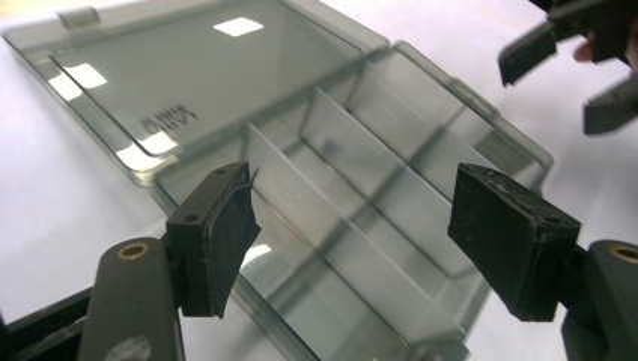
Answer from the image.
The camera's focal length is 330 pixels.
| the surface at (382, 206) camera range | 8 inches |
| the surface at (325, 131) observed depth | 8 inches |
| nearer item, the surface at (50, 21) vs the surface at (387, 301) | the surface at (387, 301) |
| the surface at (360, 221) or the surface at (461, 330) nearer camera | the surface at (461, 330) |
